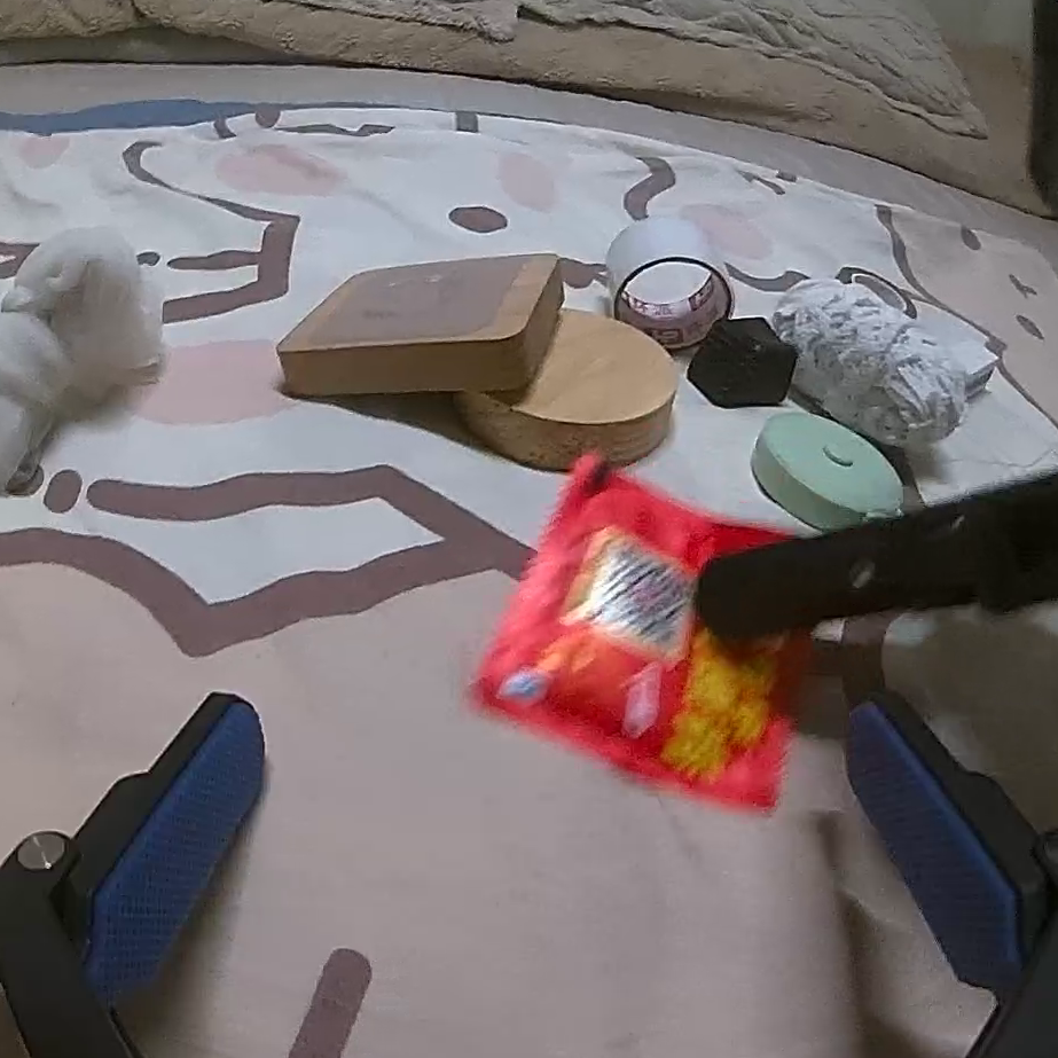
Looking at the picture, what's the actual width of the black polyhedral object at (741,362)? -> 3.7 centimeters
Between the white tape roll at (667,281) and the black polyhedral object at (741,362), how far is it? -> 3.8 centimeters
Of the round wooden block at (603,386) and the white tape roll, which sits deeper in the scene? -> the white tape roll
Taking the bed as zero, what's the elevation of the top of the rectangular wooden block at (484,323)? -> 3.1 centimeters
